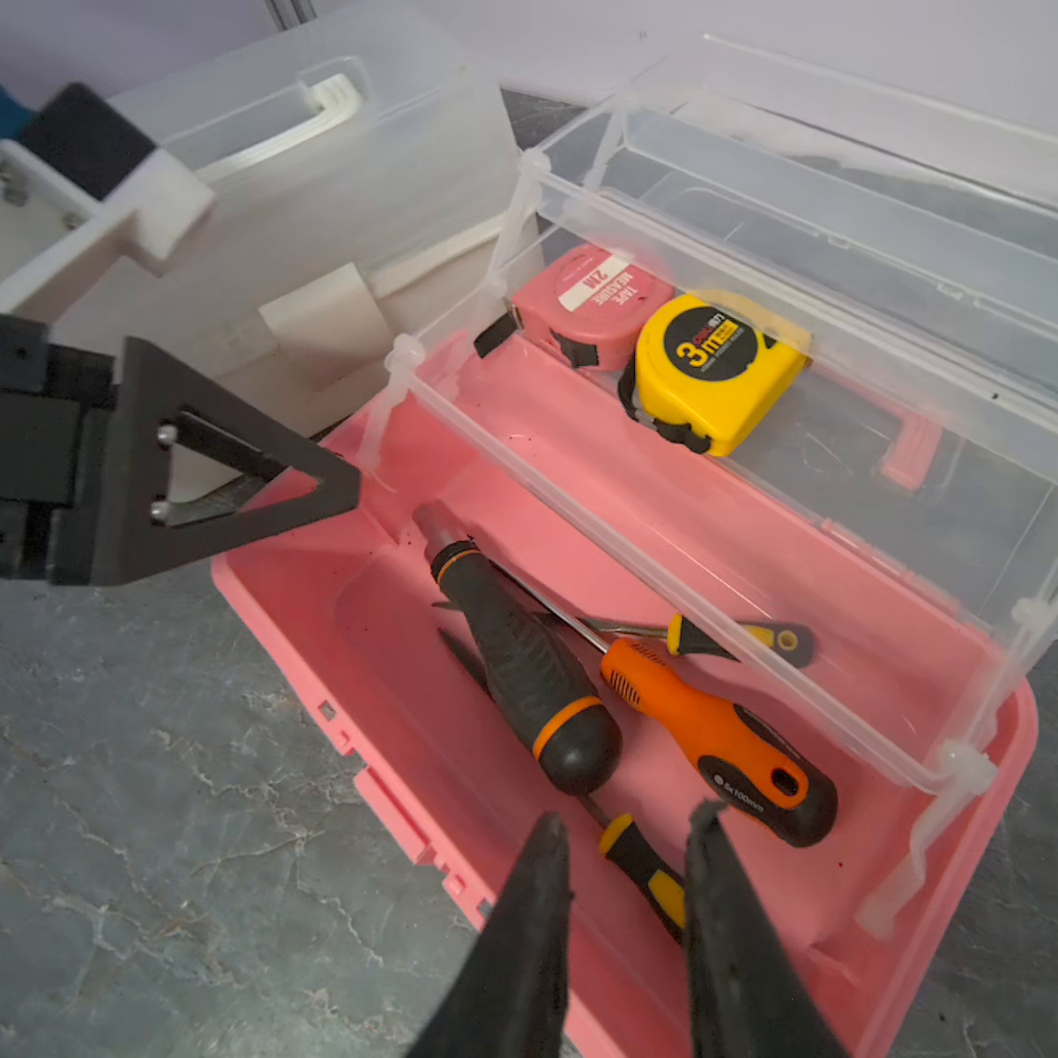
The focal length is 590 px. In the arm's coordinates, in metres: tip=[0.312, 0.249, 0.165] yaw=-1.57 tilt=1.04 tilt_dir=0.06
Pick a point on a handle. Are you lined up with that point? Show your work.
Handle: pixel (625, 846)
Where the gripper would land if it went straight down: (658, 899)
Offset right in the picture ~ -0.012 m
Offset up in the picture ~ 0.016 m
Picture right, in the arm's axes = (cos(yaw), sin(yaw)) = (cos(-1.57), sin(-1.57)) = (0.001, -1.000)
Picture up, in the arm's axes = (-sin(yaw), cos(yaw)) = (1.000, 0.001)
Move = offset right * picture right + offset up * picture up = -0.012 * (0.001, -1.000) + 0.016 * (1.000, 0.001) = (0.016, 0.012) m
New position = tip + move = (0.312, 0.249) + (0.016, 0.012) = (0.328, 0.261) m
Length of the move = sqrt(0.016**2 + 0.012**2) = 0.02000 m
Lined up (within 0.02 m)? 0.02000 >= 0.02, so no
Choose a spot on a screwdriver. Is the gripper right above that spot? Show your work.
Screwdriver: pixel (555, 711)
Where the gripper would land if it went straight down: (658, 899)
Offset right in the picture ~ -0.036 m
Offset up in the picture ~ 0.056 m
Picture right, in the arm's axes = (cos(yaw), sin(yaw)) = (cos(-1.57), sin(-1.57)) = (0.001, -1.000)
Picture up, in the arm's axes = (-sin(yaw), cos(yaw)) = (1.000, 0.001)
Move = offset right * picture right + offset up * picture up = -0.036 * (0.001, -1.000) + 0.056 * (1.000, 0.001) = (0.056, 0.036) m
New position = tip + move = (0.312, 0.249) + (0.056, 0.036) = (0.368, 0.285) m
Length of the move = sqrt(0.056**2 + 0.036**2) = 0.067 m
Lined up (within 0.02 m)? 0.067 >= 0.02, so no
